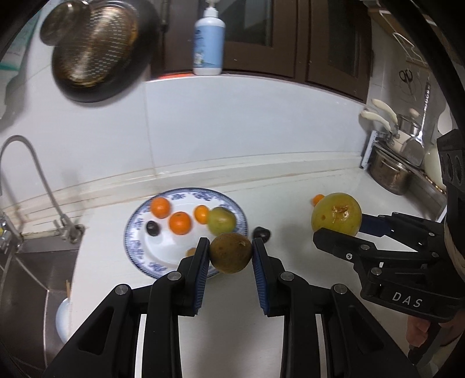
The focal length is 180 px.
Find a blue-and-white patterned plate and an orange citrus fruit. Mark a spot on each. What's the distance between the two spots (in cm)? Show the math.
Blue-and-white patterned plate: pixel (159, 255), depth ≈ 25.9 cm
Orange citrus fruit: pixel (180, 222), depth ≈ 28.5 cm
Difference across the image ≈ 5.9 cm
Depth difference = 28.5 − 25.9 = 2.6 cm
Straight-line distance = √(difference across the image² + depth difference²) = √(5.9² + 2.6²) = 6.4 cm
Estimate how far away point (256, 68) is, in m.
0.35
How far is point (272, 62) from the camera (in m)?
0.35
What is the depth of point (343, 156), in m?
0.53
